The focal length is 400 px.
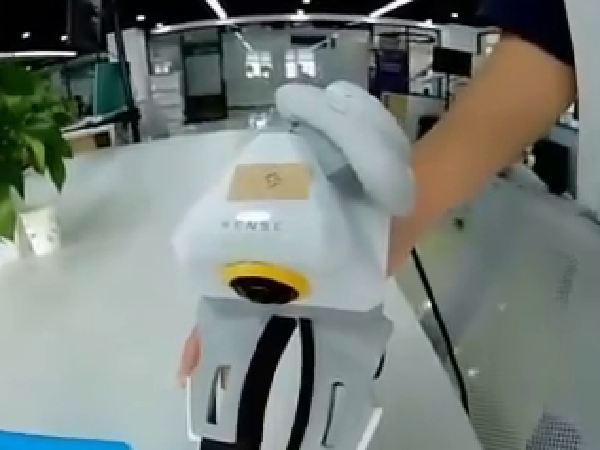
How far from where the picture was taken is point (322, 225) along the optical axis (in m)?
0.11

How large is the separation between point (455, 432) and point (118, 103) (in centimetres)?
177.9

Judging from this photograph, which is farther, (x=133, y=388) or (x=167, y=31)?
(x=167, y=31)

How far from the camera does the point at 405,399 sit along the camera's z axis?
0.28 m

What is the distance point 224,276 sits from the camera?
4.86 inches

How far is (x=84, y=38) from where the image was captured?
1.41 metres

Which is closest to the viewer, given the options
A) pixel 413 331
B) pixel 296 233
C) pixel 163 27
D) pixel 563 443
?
pixel 296 233

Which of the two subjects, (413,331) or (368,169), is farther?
(413,331)

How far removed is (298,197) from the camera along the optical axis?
0.380ft

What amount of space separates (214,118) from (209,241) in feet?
18.71

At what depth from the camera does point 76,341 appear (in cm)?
35.1

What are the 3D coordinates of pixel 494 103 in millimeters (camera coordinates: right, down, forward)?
(119, -79, 217)

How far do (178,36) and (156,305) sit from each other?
5666mm

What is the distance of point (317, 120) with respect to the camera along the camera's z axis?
0.427ft

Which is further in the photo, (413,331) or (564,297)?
(413,331)

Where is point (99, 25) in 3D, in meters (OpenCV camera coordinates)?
(-0.910, -1.030, 1.598)

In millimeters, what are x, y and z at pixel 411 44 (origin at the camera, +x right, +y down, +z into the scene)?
(1699, -2763, 5416)

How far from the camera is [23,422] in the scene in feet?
0.79

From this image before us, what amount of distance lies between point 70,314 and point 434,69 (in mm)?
5007

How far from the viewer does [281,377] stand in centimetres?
31.1

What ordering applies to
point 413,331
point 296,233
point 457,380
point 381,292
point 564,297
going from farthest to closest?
1. point 413,331
2. point 457,380
3. point 564,297
4. point 381,292
5. point 296,233

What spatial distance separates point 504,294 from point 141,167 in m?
1.06

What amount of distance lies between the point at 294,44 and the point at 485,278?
5655 mm
